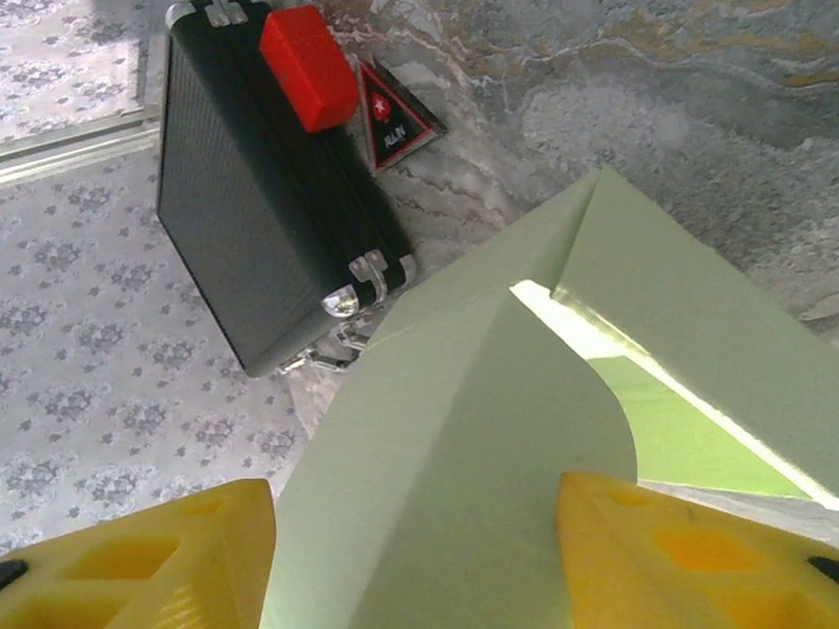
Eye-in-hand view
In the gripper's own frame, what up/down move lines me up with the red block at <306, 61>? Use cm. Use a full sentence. The up/down move of the end effector in its own frame that lines it up with the red block at <306, 61> is 6.1 cm up.
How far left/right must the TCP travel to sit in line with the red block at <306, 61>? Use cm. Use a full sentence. Measured left/right from the fingertips, the red block at <306, 61> sits 5.6 cm to the left.
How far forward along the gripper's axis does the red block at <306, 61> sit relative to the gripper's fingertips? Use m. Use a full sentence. The approach-axis offset between the TCP and the red block at <306, 61> is 0.250 m.
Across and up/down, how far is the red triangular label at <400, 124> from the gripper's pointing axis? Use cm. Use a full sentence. The in-plane displacement from the gripper axis to the red triangular label at <400, 124> amounts to 0.5 cm to the left and 3.2 cm up.
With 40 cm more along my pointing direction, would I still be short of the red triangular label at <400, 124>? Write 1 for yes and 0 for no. 0
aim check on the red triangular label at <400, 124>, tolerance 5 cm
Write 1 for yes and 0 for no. 1
